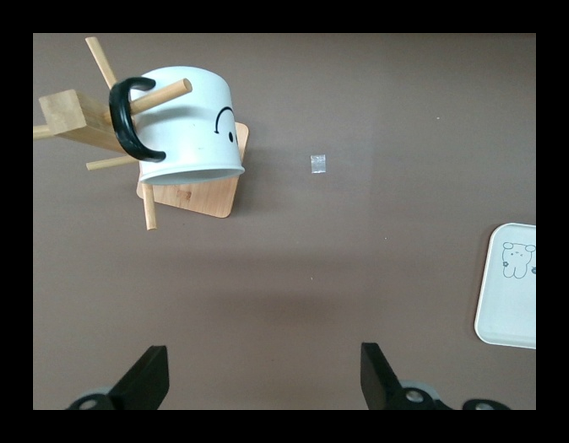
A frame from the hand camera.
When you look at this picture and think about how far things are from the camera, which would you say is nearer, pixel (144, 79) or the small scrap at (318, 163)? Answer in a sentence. Between pixel (144, 79) and the small scrap at (318, 163), the one closer to the camera is pixel (144, 79).
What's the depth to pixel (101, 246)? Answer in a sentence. By my estimate, pixel (101, 246) is 0.567 meters from the camera.
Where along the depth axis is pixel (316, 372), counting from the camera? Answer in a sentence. The scene depth at pixel (316, 372) is 0.583 meters.
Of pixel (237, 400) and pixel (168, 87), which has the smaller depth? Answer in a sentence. Of pixel (168, 87) and pixel (237, 400), the one nearer the lens is pixel (168, 87).
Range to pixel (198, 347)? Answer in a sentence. In camera coordinates, pixel (198, 347) has a depth of 0.580 meters.
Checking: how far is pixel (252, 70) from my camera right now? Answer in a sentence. Seen from the camera, pixel (252, 70) lies at a depth of 0.548 meters.
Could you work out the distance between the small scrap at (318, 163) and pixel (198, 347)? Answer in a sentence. A straight line from the small scrap at (318, 163) to pixel (198, 347) would be 0.386 meters long.
